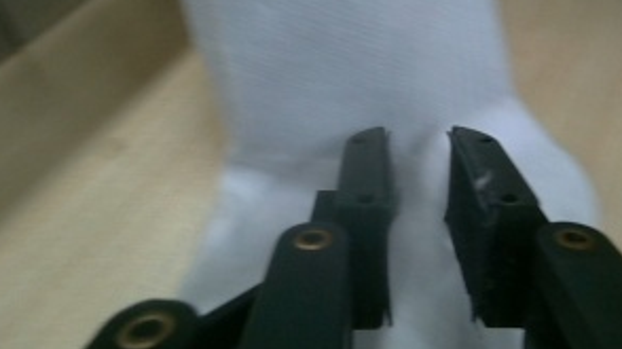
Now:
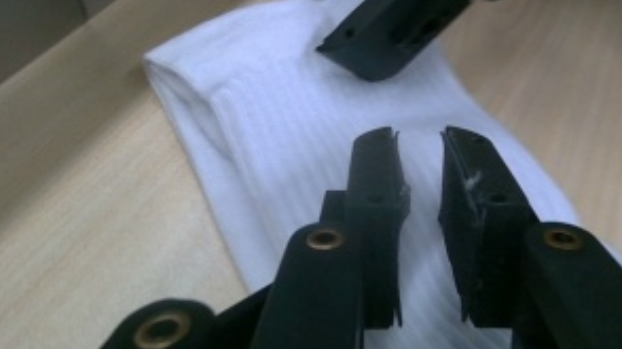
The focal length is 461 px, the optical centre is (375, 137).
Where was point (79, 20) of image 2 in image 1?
[7, 47]
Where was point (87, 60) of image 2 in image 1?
[18, 100]
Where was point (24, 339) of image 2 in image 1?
out of view
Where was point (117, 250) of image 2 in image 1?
out of view
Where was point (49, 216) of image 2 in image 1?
out of view
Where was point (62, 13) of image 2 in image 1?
out of view
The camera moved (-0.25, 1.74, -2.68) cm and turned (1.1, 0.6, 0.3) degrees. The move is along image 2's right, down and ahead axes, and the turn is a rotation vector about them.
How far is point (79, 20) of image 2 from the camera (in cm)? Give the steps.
Match in image 1: (7, 47)
Lens distortion: small
Without the rotation = (7, 47) rotated by (-1.1, -0.6, -0.3) degrees = (0, 57)
Parallax in x = 0 − 79 = -79 px
Pixels from centre = 0 − 375 = -375 px
Depth = (focal length × move right − pixels from centre × move ahead) / parallax = (461 × (-0.25) − (-375) × (-2.68)) / (-79) = (-115.25 − 1005) / (-79) = -1120.25 / (-79) = 14.2 cm
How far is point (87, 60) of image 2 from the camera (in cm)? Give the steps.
Match in image 1: (18, 100)
Lens distortion: small
Without the rotation = (18, 100) rotated by (-1.1, -0.6, -0.3) degrees = (11, 111)
Parallax in x = 11 − 87 = -76 px
Pixels from centre = 11 − 375 = -364 px
Depth = (focal length × move right − pixels from centre × move ahead) / parallax = (461 × (-0.25) − (-364) × (-2.68)) / (-76) = (-115.25 − 975.52) / (-76) = -1090.77 / (-76) = 14.4 cm
